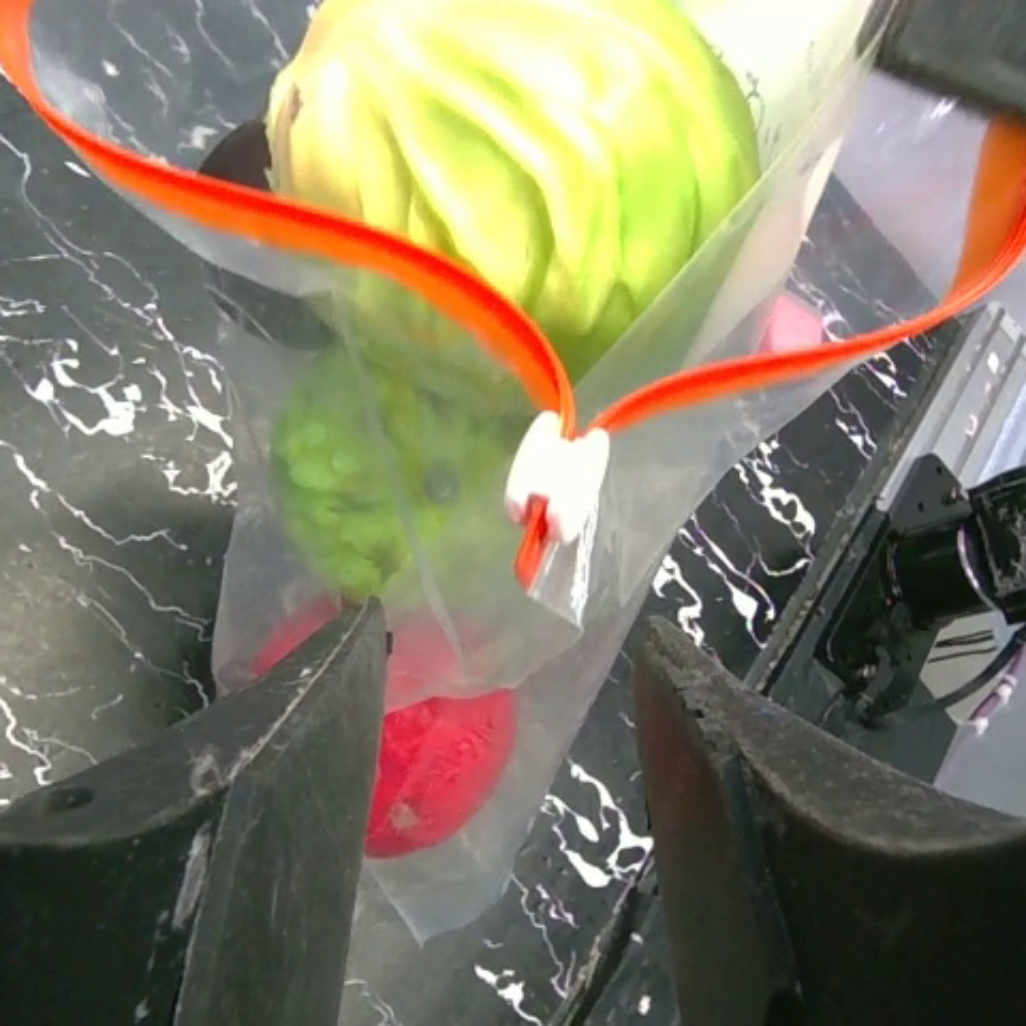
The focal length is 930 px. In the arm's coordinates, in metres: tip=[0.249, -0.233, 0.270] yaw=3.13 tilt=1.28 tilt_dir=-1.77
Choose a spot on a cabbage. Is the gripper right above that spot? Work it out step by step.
Cabbage: pixel (516, 129)
Where the gripper would land: (175, 765)
Offset right in the image ≈ -0.018 m (measured in the arm's xy plane; from this camera angle, the point appears right of the landing spot)
Offset up in the image ≈ 0.069 m
Image right, in the arm's axes = (cos(yaw), sin(yaw)) = (cos(3.13), sin(3.13)) = (-1.000, 0.012)
Image up, in the arm's axes = (-sin(yaw), cos(yaw)) = (-0.012, -1.000)
Move = offset right · image right + offset up · image up = -0.018 · (-1.000, 0.012) + 0.069 · (-0.012, -1.000) = (0.017, -0.069) m
Target = tip + move = (0.249, -0.233) + (0.017, -0.069) = (0.266, -0.302) m
Length of the move = √(0.017² + (-0.069)²) = 0.071 m
Lined up (within 0.02 m)? 0.071 ≥ 0.02, so no
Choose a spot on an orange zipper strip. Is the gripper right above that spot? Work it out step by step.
Orange zipper strip: pixel (379, 244)
Where the gripper would land: (175, 765)
Offset right in the image ≈ -0.035 m (measured in the arm's xy plane; from this camera angle, the point appears right of the landing spot)
Offset up in the image ≈ 0.047 m
Image right, in the arm's axes = (cos(yaw), sin(yaw)) = (cos(3.13), sin(3.13)) = (-1.000, 0.012)
Image up, in the arm's axes = (-sin(yaw), cos(yaw)) = (-0.012, -1.000)
Move = offset right · image right + offset up · image up = -0.035 · (-1.000, 0.012) + 0.047 · (-0.012, -1.000) = (0.034, -0.047) m
Target = tip + move = (0.249, -0.233) + (0.034, -0.047) = (0.283, -0.280) m
Length of the move = √(0.034² + (-0.047)²) = 0.058 m
Lined up (within 0.02 m)? 0.058 ≥ 0.02, so no
